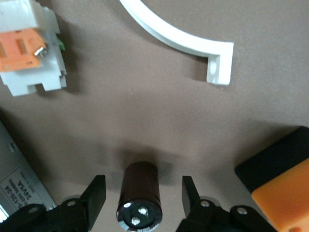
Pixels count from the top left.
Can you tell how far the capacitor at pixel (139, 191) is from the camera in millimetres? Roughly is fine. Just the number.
120
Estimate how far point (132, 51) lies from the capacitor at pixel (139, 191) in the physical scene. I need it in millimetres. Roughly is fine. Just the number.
93
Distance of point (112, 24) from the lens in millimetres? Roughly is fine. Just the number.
127
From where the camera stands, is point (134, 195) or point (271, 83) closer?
point (134, 195)
